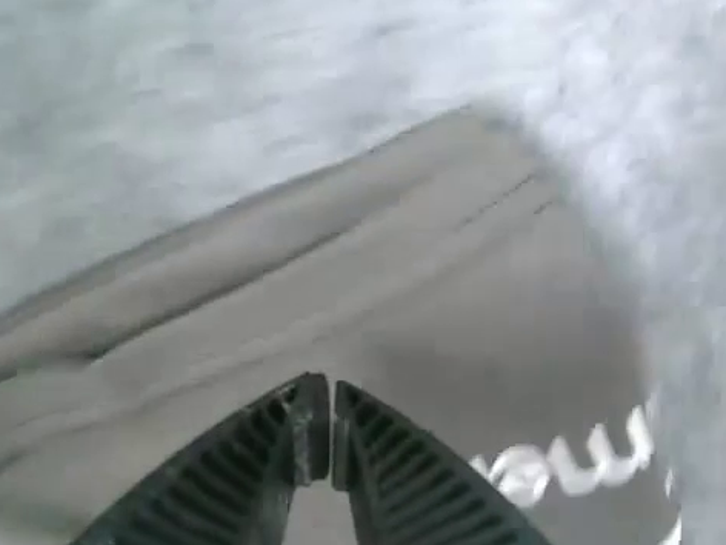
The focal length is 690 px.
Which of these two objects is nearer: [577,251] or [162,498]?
[162,498]

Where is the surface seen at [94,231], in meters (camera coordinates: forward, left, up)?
(0.165, 0.063, 0.010)

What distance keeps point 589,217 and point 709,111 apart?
0.119 feet

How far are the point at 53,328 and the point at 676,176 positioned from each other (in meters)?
0.152

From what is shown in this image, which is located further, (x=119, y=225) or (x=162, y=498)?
(x=119, y=225)

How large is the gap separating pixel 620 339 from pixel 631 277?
16 millimetres

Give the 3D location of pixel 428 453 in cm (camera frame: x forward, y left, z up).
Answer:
(10.9, -1.0, -2.9)

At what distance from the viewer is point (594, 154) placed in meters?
0.165

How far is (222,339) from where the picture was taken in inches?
6.33

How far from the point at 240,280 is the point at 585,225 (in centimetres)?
8.4

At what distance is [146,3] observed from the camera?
0.496ft

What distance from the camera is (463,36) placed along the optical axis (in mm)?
156

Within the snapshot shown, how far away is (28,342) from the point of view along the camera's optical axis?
16.2cm

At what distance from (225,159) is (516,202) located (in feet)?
0.224

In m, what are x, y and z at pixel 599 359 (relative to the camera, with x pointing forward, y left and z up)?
(0.169, -0.058, -0.021)

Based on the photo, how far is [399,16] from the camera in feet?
0.504

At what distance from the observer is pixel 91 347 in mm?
162

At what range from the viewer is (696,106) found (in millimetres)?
163

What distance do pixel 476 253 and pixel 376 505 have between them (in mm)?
77

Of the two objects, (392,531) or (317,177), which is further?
(317,177)

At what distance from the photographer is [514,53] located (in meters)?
0.157
